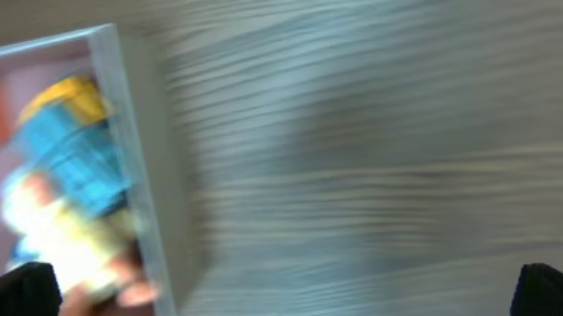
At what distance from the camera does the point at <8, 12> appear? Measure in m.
~0.372 meters
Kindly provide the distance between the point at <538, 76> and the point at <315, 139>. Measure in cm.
~16.7 centimeters
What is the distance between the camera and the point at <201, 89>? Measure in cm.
~36.7 centimeters
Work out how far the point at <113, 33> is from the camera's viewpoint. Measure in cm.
~28.5 centimeters
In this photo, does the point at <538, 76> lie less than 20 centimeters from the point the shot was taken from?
no
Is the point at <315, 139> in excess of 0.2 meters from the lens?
yes
